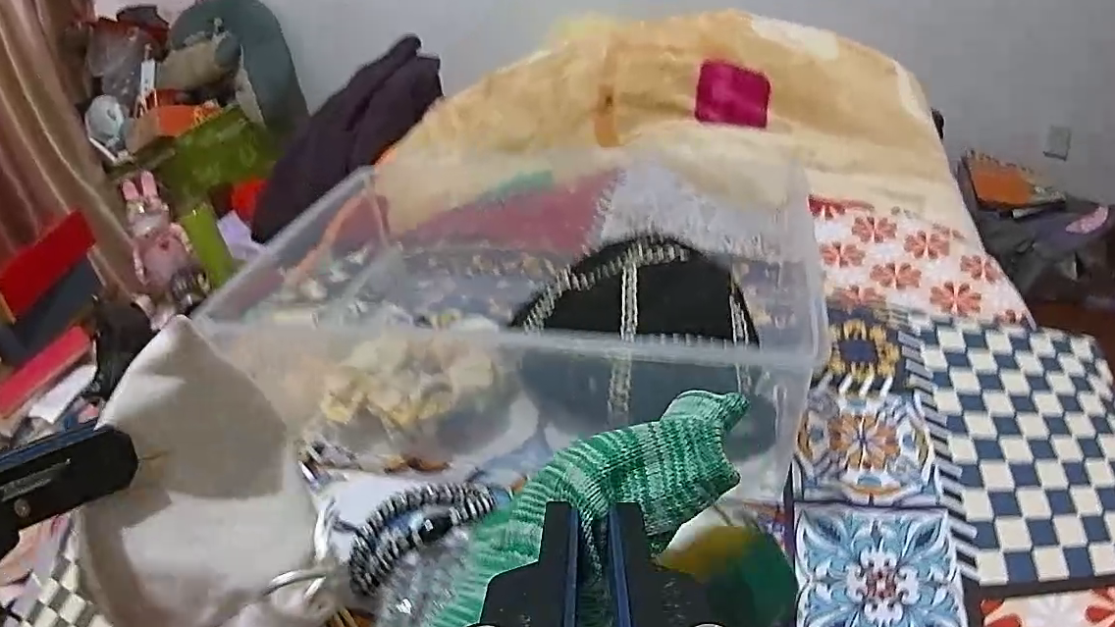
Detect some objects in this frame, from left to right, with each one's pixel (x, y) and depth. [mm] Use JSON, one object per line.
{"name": "pink plush toy", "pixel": [166, 266], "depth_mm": 969}
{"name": "clear plastic box", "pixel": [373, 413], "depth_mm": 242}
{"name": "dark purple cloth", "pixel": [390, 94], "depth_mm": 848}
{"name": "black beaded bracelet", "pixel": [468, 506], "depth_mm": 208}
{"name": "black bag with chain", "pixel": [645, 287], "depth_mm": 259}
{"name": "yellow blanket", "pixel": [859, 125], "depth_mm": 604}

